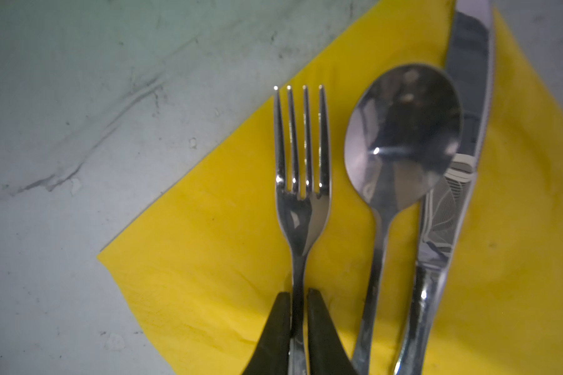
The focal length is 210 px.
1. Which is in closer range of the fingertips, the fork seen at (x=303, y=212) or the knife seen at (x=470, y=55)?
the fork
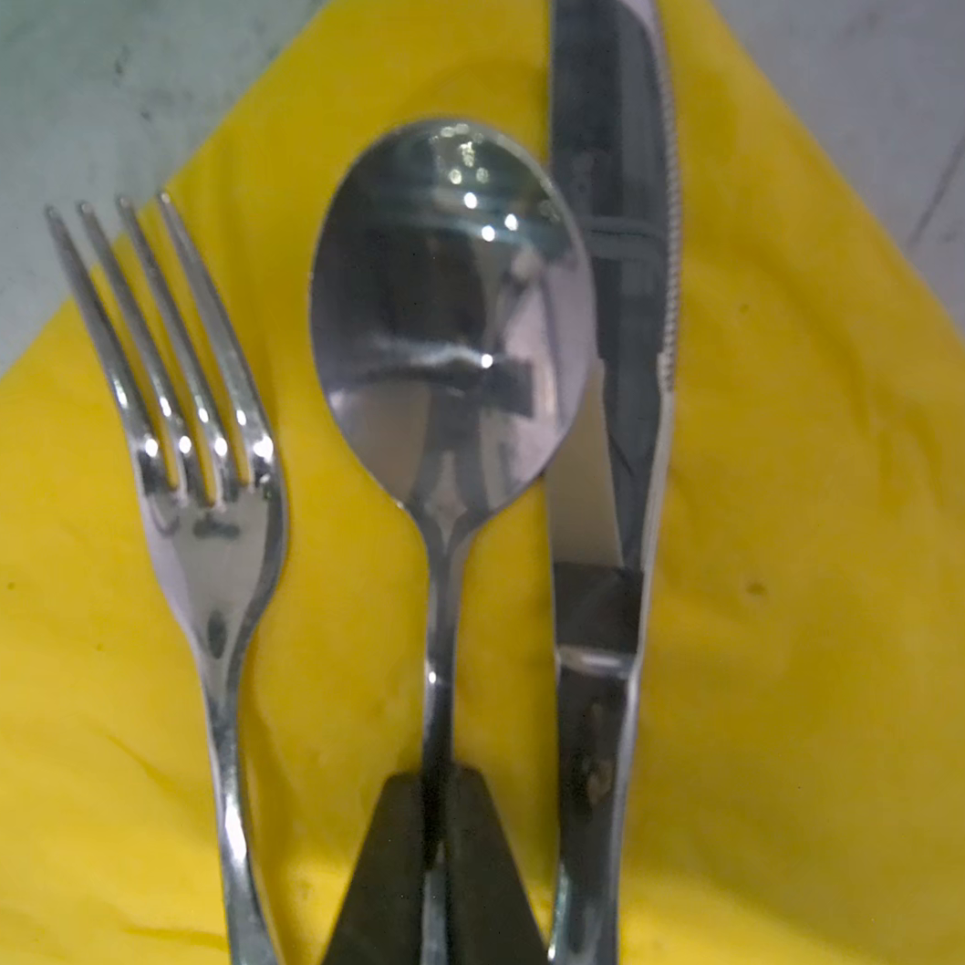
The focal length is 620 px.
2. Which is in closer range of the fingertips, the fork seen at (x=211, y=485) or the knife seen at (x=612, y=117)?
the fork
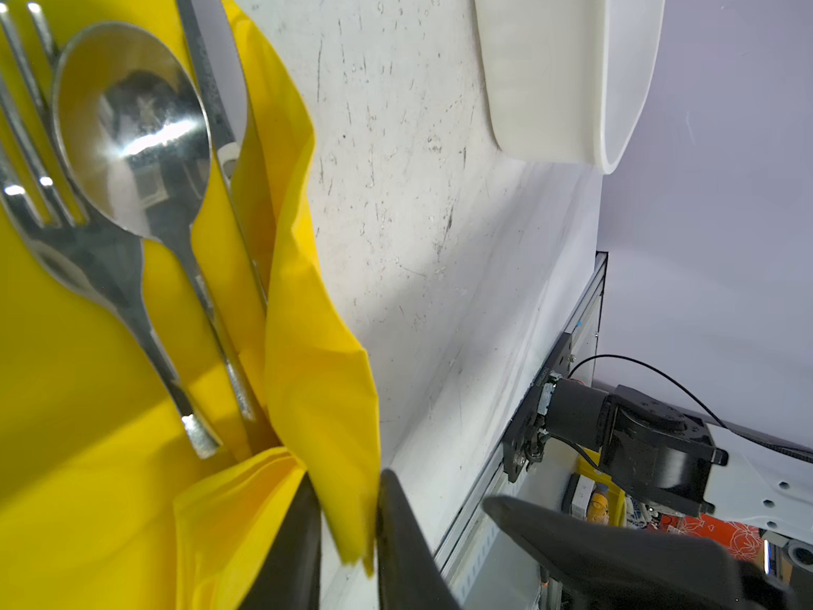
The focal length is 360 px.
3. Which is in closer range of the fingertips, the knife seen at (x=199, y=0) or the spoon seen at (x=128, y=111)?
the spoon
